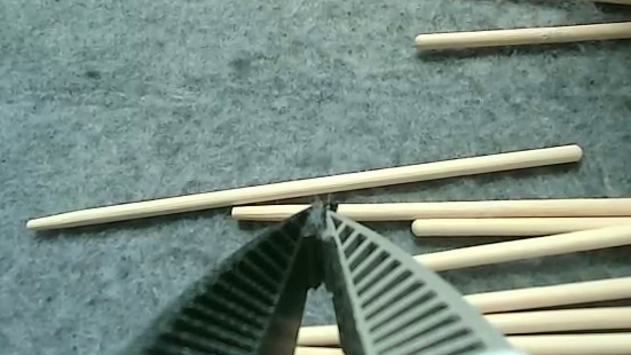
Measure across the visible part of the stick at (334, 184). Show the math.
True span ≈ 19.3 cm
Edges: (26, 224), (582, 152)
Span in pixels = √((582 - 26)² + (224 - 152)²) = 561 px
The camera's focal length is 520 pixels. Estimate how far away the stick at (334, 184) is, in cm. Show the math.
Depth = focal length × true span / span in pixels = 520 × 19.3 / 561 = 17.9 cm
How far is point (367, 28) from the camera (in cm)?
20.3
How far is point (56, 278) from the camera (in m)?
0.179
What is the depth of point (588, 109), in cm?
17.7
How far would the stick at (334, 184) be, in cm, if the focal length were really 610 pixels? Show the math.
Depth = focal length × true span / span in pixels = 610 × 19.3 / 561 = 21.0 cm
